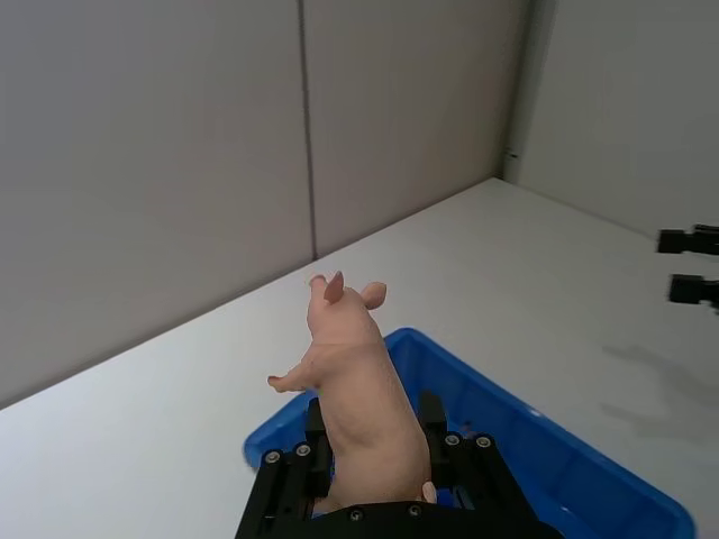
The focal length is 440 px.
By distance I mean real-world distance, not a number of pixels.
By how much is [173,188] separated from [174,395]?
0.202m

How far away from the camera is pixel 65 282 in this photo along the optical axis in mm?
405

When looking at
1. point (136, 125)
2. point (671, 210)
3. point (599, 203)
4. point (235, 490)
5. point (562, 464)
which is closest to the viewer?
point (562, 464)

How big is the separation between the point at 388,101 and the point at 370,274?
0.755ft

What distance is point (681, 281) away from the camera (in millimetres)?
302

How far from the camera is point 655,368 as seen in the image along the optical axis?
1.505ft

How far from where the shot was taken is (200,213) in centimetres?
47.1

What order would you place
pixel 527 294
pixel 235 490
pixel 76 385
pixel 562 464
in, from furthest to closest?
pixel 527 294, pixel 76 385, pixel 235 490, pixel 562 464

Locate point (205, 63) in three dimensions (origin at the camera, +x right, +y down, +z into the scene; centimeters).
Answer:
(-14.4, -18.4, 40.6)

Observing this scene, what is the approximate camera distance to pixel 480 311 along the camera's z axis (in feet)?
1.737

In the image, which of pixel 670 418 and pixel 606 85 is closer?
pixel 670 418

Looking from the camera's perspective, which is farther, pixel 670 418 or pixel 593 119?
pixel 593 119

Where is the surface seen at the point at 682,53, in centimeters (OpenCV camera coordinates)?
(41.6, -27.2, 56.9)

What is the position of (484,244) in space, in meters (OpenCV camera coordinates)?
(0.182, -0.028, 0.654)

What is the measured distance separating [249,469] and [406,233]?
16.28 inches

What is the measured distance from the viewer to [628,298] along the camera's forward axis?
554mm

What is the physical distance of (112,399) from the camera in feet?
1.352

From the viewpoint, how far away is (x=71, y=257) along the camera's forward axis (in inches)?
15.74

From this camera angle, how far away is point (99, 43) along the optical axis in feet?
1.131

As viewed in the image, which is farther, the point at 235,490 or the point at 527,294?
the point at 527,294

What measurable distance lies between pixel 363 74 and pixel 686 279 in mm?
403

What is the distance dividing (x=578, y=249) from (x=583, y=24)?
0.330m

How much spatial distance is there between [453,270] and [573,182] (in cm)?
30.6
